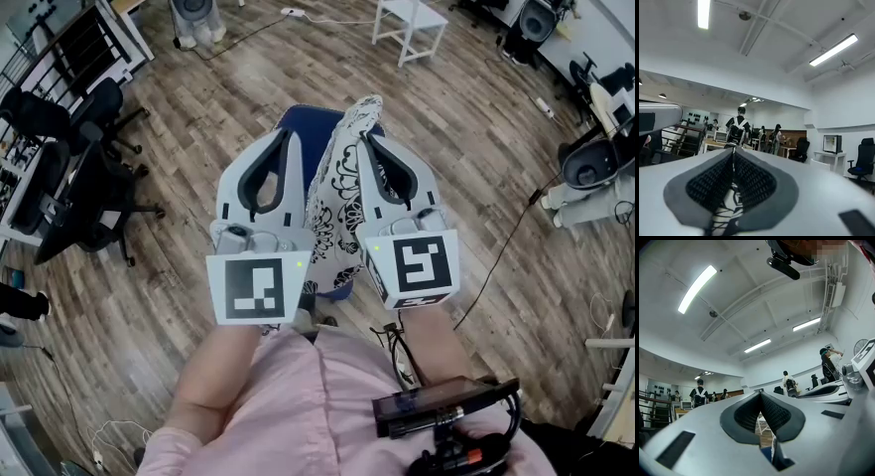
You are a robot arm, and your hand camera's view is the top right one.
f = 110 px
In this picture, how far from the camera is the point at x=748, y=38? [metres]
2.26
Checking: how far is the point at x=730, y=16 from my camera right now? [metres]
1.62
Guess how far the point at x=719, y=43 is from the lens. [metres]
2.49
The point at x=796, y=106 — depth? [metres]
3.48
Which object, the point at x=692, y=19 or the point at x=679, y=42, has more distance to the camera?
point at x=679, y=42
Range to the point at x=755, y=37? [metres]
2.12
